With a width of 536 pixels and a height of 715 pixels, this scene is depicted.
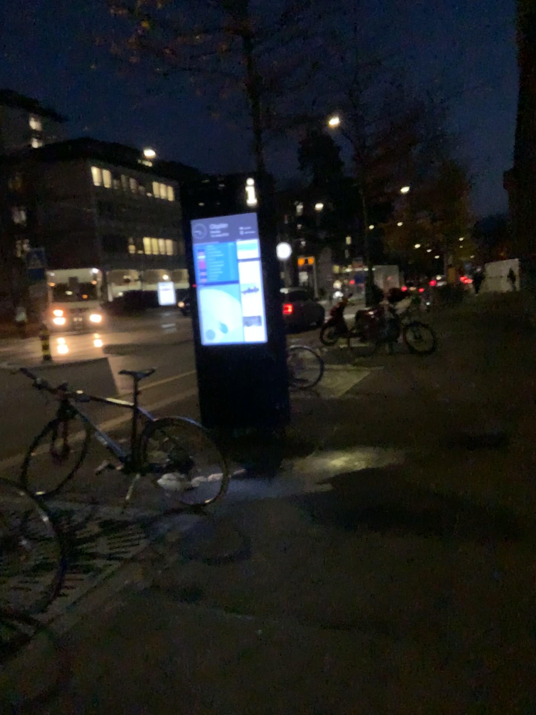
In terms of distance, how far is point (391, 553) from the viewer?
3262mm

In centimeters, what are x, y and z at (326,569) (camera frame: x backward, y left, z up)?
(-311, -31, -114)

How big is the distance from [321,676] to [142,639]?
2.60 feet

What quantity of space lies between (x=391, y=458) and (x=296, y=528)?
1556mm

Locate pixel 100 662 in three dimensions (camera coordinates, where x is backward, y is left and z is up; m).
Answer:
(-2.43, 0.67, -1.27)

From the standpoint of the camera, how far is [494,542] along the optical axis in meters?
3.34

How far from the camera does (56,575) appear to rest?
318cm

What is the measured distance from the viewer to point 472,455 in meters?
4.88

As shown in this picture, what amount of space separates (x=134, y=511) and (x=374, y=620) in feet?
6.45

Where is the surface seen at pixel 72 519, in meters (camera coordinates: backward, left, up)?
(-3.91, 1.27, -1.11)

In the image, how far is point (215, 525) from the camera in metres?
3.76

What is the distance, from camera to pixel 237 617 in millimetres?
2695

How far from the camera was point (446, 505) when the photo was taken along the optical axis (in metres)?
3.90

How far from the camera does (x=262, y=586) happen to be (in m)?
2.96

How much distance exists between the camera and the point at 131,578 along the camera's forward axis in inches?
123
